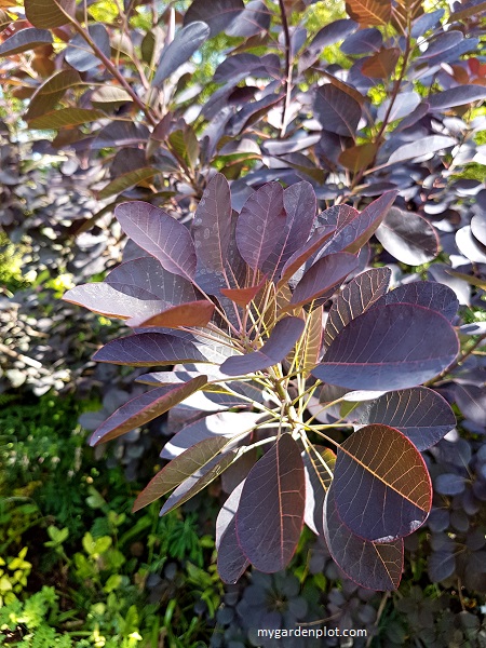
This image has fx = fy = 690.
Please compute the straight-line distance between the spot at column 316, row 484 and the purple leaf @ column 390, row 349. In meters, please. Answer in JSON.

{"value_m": 0.14}

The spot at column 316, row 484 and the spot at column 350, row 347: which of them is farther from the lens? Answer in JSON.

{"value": "spot at column 316, row 484"}

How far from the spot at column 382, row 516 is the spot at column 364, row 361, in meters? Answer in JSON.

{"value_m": 0.08}

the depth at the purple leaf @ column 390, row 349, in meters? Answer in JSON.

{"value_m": 0.32}

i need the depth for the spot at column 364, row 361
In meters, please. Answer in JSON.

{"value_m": 0.33}

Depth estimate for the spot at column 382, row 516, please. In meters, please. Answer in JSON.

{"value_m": 0.33}

